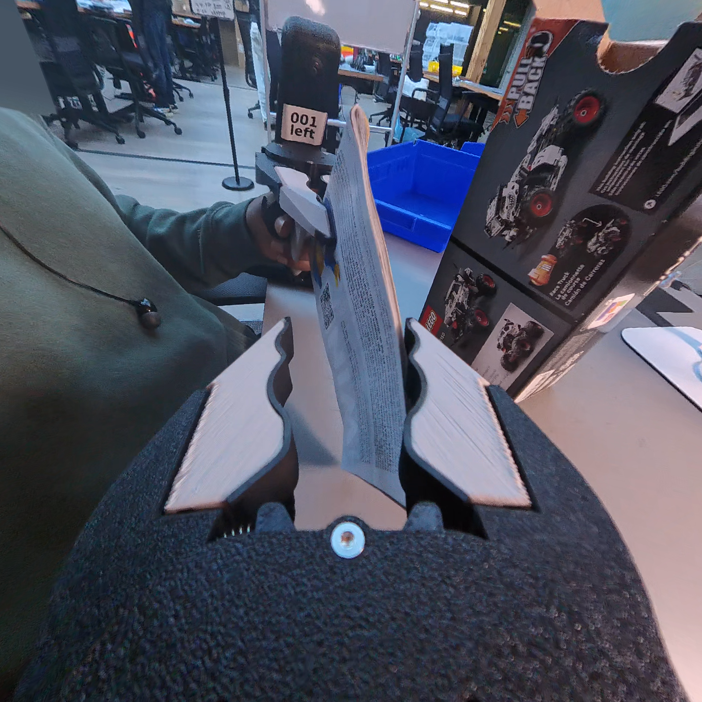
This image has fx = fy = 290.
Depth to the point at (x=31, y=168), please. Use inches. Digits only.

7.1

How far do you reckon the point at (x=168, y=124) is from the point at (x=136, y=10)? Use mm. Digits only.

868

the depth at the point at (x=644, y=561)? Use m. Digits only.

0.217

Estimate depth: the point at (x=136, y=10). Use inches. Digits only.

102.6

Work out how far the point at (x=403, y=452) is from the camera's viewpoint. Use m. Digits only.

0.076

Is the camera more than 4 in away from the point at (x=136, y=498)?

No

